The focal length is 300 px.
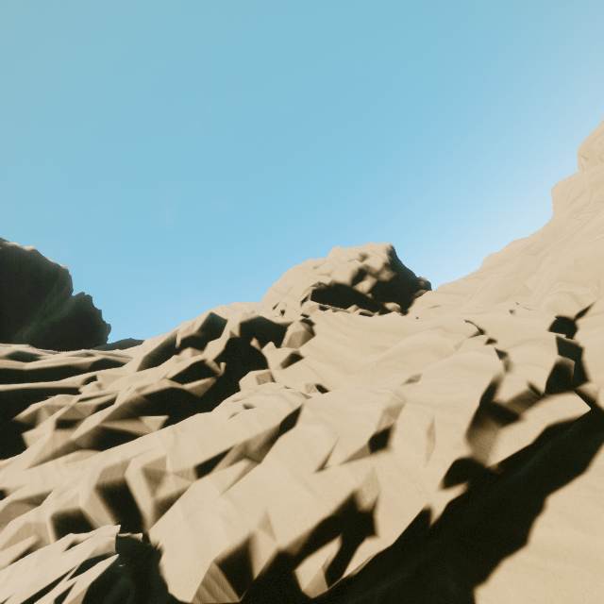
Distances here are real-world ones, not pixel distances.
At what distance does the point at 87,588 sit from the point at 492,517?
728cm

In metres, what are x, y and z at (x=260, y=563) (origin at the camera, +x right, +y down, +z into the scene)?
(-0.74, 4.71, 5.43)

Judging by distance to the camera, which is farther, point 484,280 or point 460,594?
point 484,280

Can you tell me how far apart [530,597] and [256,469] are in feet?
18.5

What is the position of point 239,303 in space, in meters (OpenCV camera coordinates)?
(-6.83, 0.15, 32.88)

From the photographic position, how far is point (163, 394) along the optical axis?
12.3 metres

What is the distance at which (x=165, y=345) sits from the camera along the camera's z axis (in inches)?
576

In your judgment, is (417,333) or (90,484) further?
(417,333)

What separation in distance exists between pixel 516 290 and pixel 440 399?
33.3ft

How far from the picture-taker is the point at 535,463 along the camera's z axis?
21.4ft

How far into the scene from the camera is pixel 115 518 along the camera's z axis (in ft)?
24.2

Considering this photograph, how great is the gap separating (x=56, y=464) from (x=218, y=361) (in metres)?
6.51

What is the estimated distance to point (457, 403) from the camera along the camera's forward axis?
20.9ft

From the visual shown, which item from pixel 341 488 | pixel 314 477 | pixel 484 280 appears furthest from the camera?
pixel 484 280

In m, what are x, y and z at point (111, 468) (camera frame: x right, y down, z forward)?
(-5.00, 4.38, 7.95)

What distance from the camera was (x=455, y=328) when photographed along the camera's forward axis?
998 cm

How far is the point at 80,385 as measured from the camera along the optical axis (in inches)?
538

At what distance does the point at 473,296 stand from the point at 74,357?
2234 centimetres

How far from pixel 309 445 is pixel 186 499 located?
10.6 ft

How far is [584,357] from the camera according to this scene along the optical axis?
24.5 feet

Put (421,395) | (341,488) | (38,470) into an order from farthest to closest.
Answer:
(38,470) → (421,395) → (341,488)

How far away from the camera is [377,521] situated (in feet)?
19.7

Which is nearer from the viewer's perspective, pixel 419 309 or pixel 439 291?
pixel 419 309
